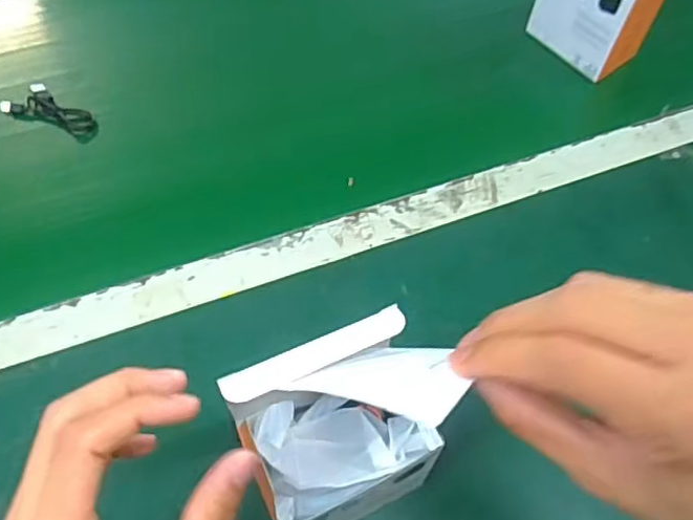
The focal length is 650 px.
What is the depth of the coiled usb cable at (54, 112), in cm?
62.9
